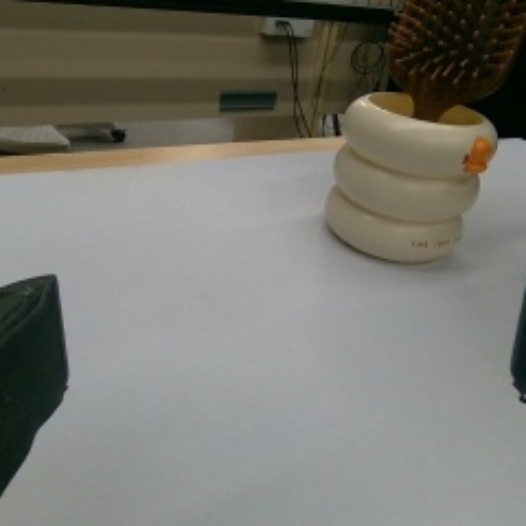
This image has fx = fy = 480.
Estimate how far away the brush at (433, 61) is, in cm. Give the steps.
Real size ~ 7.6 cm
Endpoints: (389, 61), (513, 61)
Size in pixels = 513 - 389 = 124 px
Distance = focal length * real size / size in pixels = 480 * 7.6 / 124 = 29.4 cm
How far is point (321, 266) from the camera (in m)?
0.324
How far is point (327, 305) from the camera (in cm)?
28.6
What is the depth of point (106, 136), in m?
2.093
